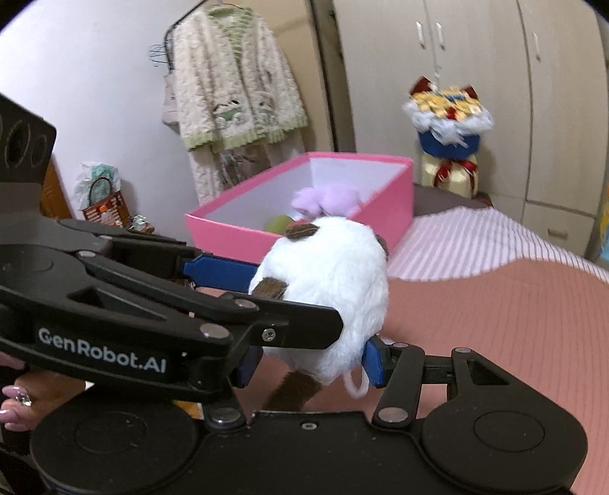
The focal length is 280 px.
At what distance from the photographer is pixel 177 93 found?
0.810 metres

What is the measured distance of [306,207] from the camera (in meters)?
0.400

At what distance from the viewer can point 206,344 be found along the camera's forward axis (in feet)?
0.207

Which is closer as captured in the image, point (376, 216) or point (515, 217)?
point (376, 216)

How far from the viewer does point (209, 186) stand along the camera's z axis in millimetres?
1045

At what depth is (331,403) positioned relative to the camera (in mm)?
220

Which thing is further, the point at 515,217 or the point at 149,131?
the point at 149,131

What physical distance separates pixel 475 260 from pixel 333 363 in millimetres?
320

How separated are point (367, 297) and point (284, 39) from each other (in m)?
1.373

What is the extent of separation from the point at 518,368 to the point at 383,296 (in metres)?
0.197

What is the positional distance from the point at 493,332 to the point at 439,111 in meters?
0.639

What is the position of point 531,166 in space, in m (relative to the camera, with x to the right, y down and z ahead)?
(0.796, -0.365, 0.724)

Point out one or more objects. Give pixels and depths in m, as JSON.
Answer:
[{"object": "cream knitted cardigan", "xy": [236, 84], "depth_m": 0.894}]

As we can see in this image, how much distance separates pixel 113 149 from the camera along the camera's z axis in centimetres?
110.4

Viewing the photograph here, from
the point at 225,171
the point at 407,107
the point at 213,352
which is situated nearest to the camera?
the point at 213,352

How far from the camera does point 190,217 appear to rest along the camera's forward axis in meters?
0.314

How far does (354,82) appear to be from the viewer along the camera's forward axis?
90.3 cm

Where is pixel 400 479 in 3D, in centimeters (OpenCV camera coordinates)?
(1.6, 3.7, 3.7)
